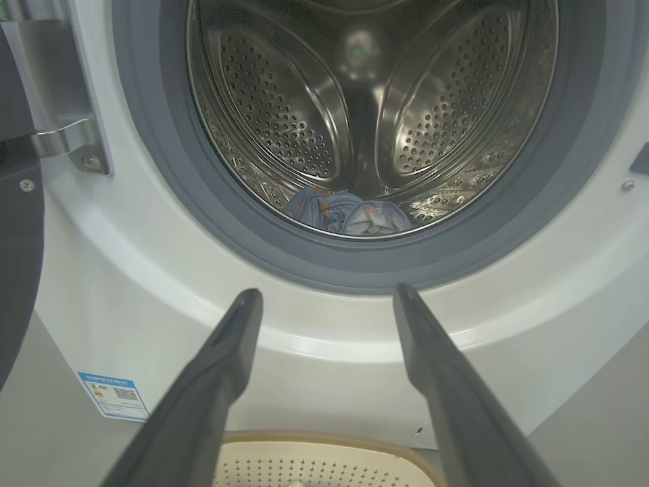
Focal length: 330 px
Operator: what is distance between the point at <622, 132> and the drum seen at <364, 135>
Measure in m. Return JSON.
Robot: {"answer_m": 0.337}
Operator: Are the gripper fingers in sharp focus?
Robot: No, the gripper fingers look soft and somewhat blurry.
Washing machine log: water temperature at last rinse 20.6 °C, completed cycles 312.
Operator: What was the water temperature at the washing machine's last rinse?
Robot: 20.6 °C
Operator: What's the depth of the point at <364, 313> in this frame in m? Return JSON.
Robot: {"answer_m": 0.311}
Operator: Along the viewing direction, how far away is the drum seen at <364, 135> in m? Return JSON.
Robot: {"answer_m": 0.498}
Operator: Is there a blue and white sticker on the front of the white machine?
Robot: Yes, at the lower left.
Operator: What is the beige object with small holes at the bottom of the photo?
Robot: It looks like a plastic basket.
